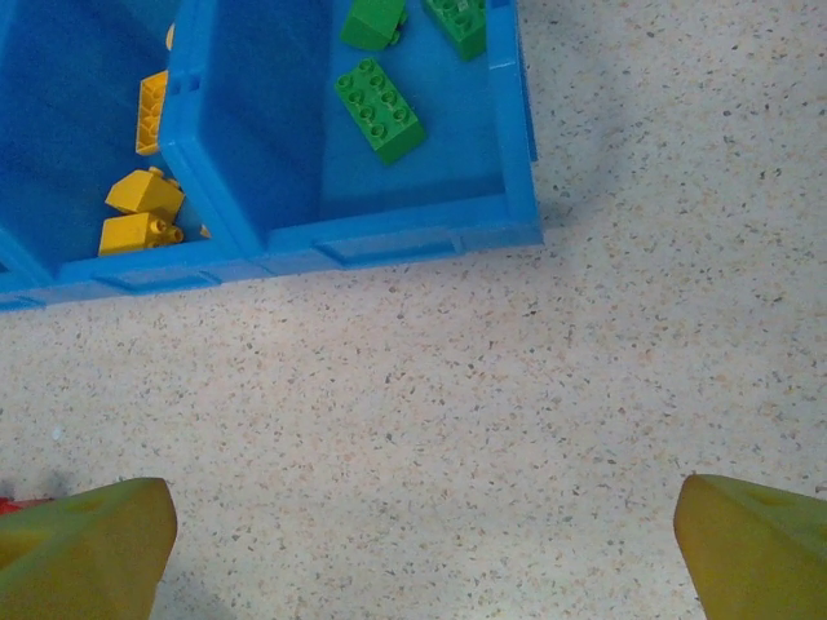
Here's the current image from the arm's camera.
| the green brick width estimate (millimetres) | 31 |
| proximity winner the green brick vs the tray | tray |
